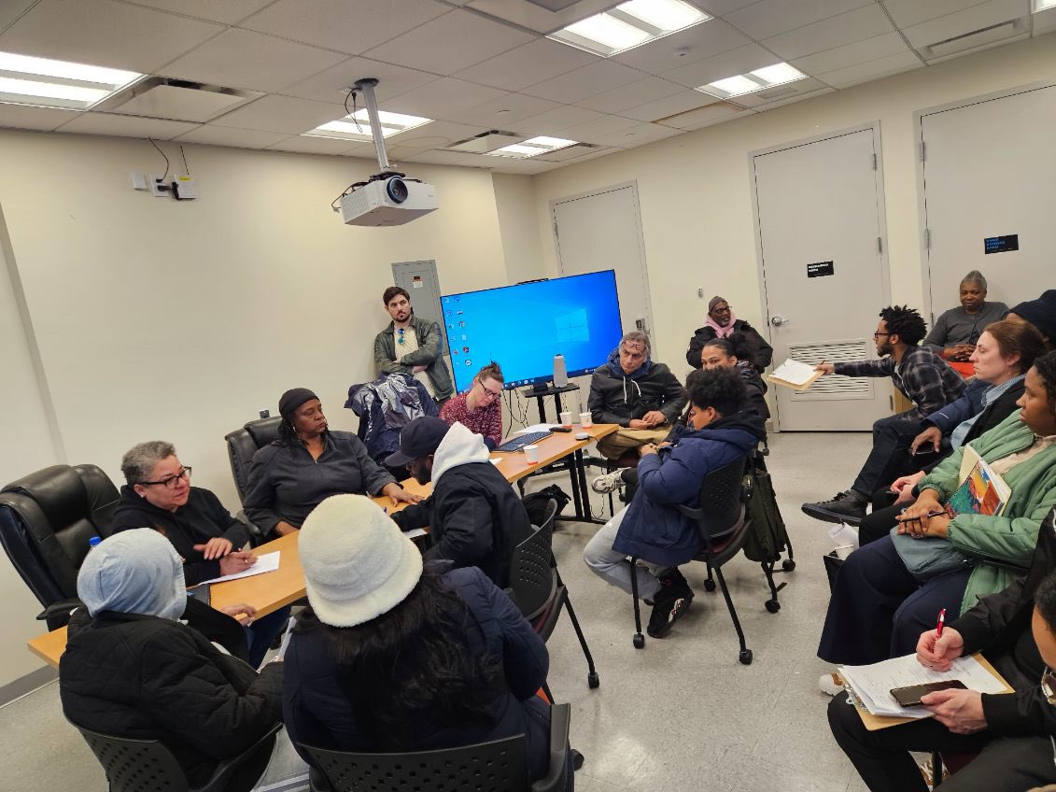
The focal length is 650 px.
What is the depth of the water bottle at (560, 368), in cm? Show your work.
Endpoints: (560, 354), (560, 387)
Real size ≈ 24.1 cm
Size in the image = 387 - 354 = 33 px
Distance = focal length × real size / size in the image = 650 × 24.1 / 33 = 474.7 cm
